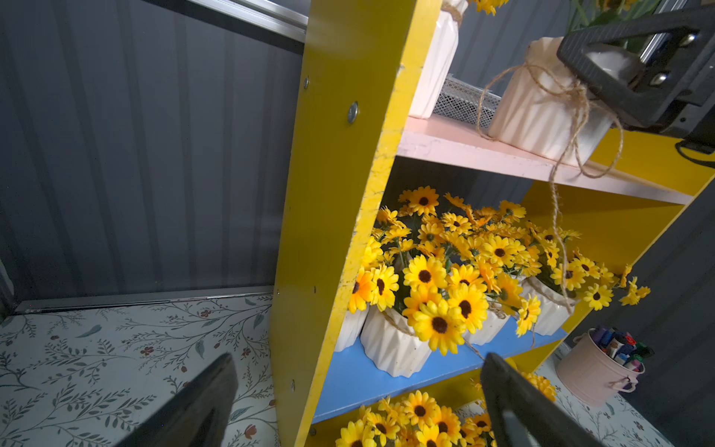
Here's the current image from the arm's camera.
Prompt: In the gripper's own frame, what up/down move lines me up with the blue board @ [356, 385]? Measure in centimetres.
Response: Down by 19.3 cm.

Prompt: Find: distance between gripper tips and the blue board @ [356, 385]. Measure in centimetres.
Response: ~22.4 cm.

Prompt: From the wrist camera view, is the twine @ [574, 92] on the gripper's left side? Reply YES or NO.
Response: NO.

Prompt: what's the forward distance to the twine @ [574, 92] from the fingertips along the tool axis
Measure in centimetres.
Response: ~15.0 cm.

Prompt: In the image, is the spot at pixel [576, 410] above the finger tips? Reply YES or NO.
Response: NO.

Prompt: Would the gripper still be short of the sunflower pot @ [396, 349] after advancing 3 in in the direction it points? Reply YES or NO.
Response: YES.

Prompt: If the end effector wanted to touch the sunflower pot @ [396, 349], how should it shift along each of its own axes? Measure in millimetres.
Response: Right by 44 mm / down by 161 mm / forward by 131 mm.

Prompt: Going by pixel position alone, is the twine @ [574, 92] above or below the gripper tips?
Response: Above.

